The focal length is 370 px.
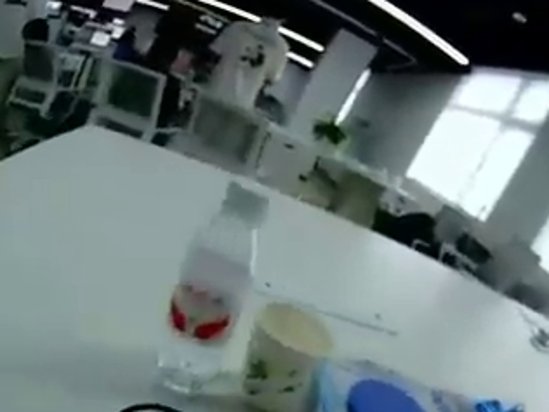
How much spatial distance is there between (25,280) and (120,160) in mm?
494

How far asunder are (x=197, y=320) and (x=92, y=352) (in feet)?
0.37

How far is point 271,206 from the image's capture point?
35.71 inches

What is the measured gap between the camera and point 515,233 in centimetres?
261.3

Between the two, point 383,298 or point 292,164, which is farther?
point 292,164

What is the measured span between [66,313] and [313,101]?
5626 millimetres

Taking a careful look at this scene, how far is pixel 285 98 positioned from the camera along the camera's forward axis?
5.64 meters

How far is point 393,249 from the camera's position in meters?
1.06

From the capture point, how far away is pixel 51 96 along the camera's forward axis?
235.9 cm

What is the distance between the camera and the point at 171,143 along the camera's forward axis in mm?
2237

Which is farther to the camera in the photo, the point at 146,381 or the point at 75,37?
the point at 75,37

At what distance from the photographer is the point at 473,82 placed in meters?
4.00

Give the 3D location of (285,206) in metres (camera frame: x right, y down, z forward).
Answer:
(0.029, 0.000, 0.962)

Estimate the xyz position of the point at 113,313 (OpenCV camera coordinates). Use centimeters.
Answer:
(-16.2, 9.6, 33.0)

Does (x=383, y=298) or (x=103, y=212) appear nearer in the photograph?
(x=103, y=212)

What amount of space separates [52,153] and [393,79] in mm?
6420

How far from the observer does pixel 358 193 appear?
366.6cm

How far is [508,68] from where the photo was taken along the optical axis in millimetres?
3476

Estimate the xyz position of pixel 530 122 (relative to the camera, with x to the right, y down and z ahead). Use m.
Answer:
(2.375, -0.965, 2.894)

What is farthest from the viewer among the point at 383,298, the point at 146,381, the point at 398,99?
the point at 398,99

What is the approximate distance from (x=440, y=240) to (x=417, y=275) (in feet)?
6.12

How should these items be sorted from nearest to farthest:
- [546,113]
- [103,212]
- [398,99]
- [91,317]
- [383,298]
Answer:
1. [91,317]
2. [103,212]
3. [383,298]
4. [546,113]
5. [398,99]

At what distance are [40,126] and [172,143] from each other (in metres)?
1.27
